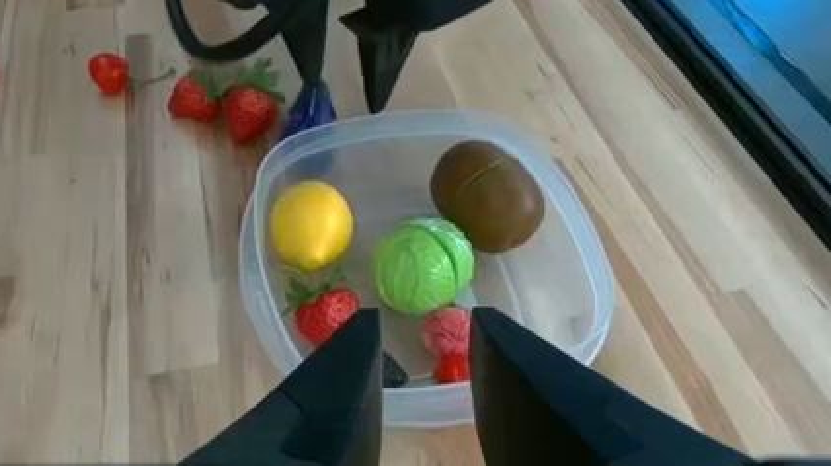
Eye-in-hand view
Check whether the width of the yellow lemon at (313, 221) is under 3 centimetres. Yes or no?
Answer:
No
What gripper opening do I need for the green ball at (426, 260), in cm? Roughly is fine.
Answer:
5 centimetres
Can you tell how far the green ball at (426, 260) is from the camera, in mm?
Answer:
306 millimetres
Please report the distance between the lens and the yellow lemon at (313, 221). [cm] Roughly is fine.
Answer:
31 centimetres
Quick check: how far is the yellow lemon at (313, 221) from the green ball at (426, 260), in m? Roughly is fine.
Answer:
0.06 metres
